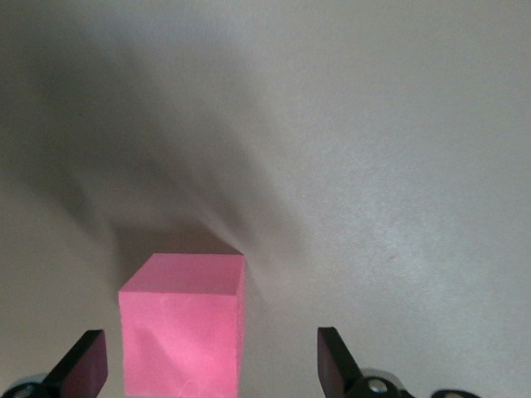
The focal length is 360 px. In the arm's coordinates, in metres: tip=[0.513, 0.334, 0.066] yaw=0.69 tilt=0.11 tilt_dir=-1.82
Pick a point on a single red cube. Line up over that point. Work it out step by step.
Single red cube: pixel (183, 337)
Going straight down, the gripper lands at: (215, 319)
Offset right in the picture ≈ -0.016 m
Offset up in the picture ≈ -0.010 m
Picture right, in the arm's axes = (cos(yaw), sin(yaw)) = (cos(0.69), sin(0.69)) = (0.771, 0.637)
Picture up, in the arm's axes = (-sin(yaw), cos(yaw)) = (-0.637, 0.771)
Move = offset right × picture right + offset up × picture up = -0.016 × (0.771, 0.637) + (-0.010) × (-0.637, 0.771) = (-0.006, -0.018) m
New position = tip + move = (0.513, 0.334) + (-0.006, -0.018) = (0.507, 0.316) m
Distance to move = √((-0.006)² + (-0.018)²) = 0.019 m
Already lined up (within 0.02 m)? 0.019 < 0.02, so yes
